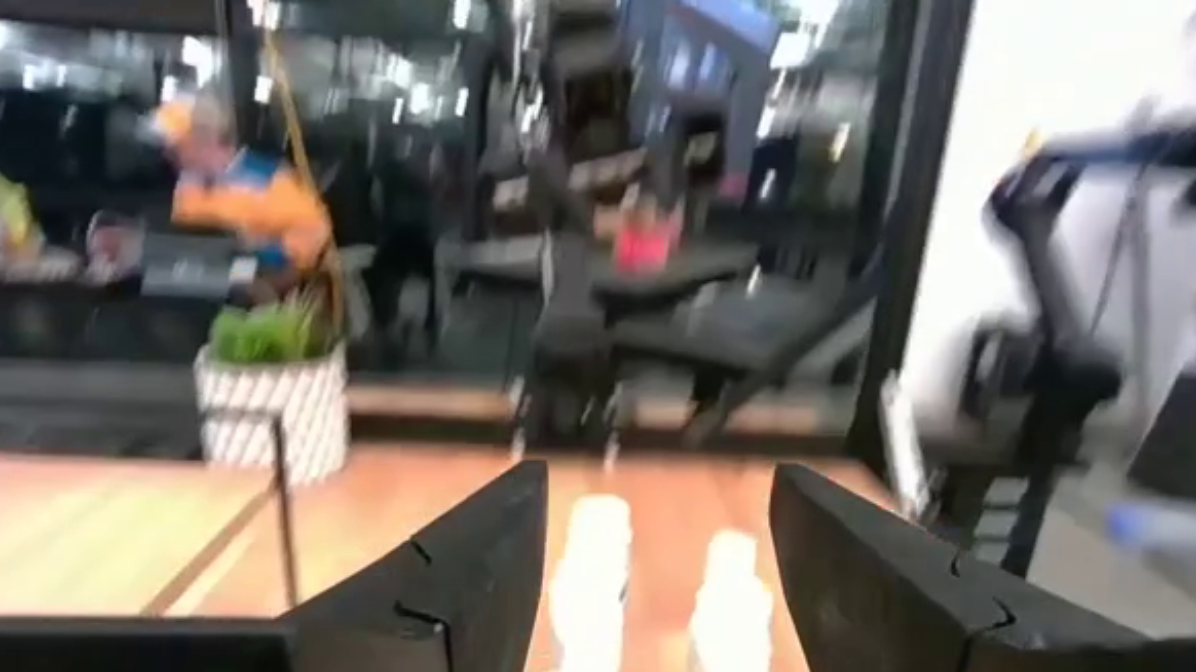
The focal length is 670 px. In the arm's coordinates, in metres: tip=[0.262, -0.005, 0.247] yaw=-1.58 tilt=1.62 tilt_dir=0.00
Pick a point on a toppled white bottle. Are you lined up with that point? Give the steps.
Toppled white bottle: at (732, 607)
Where the gripper would land, going straight down: below the image
Gap right in the image ≈ 0.076 m
Gap up in the image ≈ 0.230 m
Image right, in the arm's axes = (cos(yaw), sin(yaw)) = (cos(-1.58), sin(-1.58)) = (-0.009, -1.000)
Image up, in the arm's axes = (-sin(yaw), cos(yaw)) = (1.000, -0.009)
Move = gap right × image right + gap up × image up = 0.076 × (-0.009, -1.000) + 0.230 × (1.000, -0.009) = (0.229, -0.078) m
Target = tip + move = (0.262, -0.005) + (0.229, -0.078) = (0.491, -0.083) m
Distance to move = √(0.229² + (-0.078)²) = 0.242 m
Lined up (within 0.02 m)? 0.242 ≥ 0.02, so no
